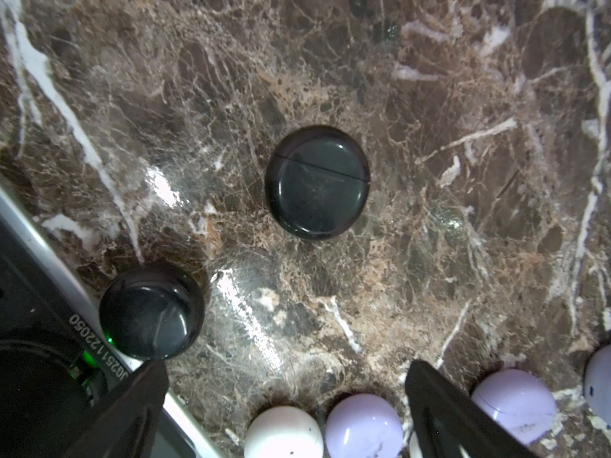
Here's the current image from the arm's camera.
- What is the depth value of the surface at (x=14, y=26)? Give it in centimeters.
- 9.5 centimeters.
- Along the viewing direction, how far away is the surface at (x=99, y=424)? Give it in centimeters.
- 6.1 centimeters.
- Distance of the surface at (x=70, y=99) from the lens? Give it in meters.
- 0.104 meters.
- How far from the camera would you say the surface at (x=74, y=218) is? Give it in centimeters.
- 11.7 centimeters.
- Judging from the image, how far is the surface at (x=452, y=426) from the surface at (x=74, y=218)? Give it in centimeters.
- 17.1 centimeters.
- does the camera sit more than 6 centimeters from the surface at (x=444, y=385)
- Yes.
